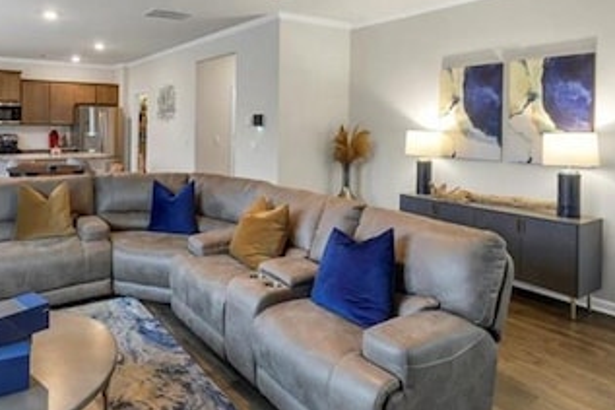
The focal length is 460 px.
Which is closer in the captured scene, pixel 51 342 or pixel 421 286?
pixel 51 342

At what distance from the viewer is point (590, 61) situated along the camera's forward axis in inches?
156

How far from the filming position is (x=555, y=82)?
13.6 ft

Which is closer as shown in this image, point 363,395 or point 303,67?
point 363,395

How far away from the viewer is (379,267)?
2.41 meters

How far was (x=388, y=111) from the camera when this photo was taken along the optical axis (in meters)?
5.46

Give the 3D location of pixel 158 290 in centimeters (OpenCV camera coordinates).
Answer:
(-118, 63, 354)

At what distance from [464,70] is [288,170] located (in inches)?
83.5

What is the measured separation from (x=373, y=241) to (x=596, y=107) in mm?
2665

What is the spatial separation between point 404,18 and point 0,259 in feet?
15.1

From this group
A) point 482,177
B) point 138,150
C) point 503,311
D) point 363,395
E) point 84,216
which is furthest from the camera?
point 138,150

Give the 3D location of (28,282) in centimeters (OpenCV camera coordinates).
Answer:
(-202, 55, 314)

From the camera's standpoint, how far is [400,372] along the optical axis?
75.6 inches

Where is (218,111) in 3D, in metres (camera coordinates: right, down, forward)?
(-1.37, -1.41, 6.60)

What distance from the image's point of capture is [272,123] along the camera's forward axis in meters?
5.34

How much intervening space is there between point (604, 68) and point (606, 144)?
0.60m

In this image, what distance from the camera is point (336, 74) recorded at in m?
5.74

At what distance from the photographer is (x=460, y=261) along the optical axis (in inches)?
92.5

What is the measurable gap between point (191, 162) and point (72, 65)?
3801 mm

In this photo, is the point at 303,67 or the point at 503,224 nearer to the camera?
the point at 503,224

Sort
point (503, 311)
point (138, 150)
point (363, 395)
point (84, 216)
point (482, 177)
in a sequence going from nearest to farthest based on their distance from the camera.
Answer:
1. point (363, 395)
2. point (503, 311)
3. point (84, 216)
4. point (482, 177)
5. point (138, 150)

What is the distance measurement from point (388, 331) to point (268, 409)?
868mm

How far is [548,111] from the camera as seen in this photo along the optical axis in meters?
4.23
